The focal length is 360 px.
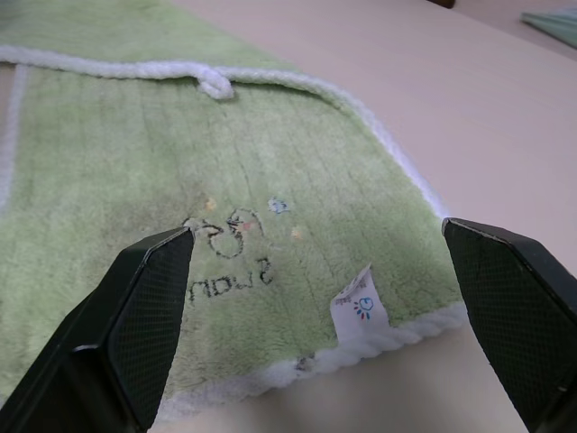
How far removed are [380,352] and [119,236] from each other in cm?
12.6

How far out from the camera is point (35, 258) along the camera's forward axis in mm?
154

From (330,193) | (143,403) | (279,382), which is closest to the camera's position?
(143,403)

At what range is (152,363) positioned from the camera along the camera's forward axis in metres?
0.071

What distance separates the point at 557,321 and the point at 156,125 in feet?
0.711

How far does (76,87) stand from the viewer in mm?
241

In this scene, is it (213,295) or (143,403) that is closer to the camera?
(143,403)

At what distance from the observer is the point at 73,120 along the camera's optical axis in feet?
0.715

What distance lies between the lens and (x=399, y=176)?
0.213 m

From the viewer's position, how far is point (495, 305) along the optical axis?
78mm

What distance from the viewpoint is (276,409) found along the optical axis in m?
0.127

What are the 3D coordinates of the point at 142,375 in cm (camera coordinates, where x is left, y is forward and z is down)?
(2.7, 6.6, 3.0)

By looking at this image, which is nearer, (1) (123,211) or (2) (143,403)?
(2) (143,403)

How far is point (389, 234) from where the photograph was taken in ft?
0.600

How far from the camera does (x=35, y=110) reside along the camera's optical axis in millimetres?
222

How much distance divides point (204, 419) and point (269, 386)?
25 mm

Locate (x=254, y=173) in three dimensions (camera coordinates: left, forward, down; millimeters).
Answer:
(17, 202, -24)

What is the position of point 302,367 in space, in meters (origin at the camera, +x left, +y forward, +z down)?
(-0.007, 0.136, 0.058)

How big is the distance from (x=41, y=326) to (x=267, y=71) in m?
0.201

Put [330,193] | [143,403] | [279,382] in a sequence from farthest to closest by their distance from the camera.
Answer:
[330,193] → [279,382] → [143,403]

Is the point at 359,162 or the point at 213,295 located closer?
the point at 213,295

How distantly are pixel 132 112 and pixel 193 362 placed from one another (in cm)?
16.6

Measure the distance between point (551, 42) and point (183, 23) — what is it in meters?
0.378
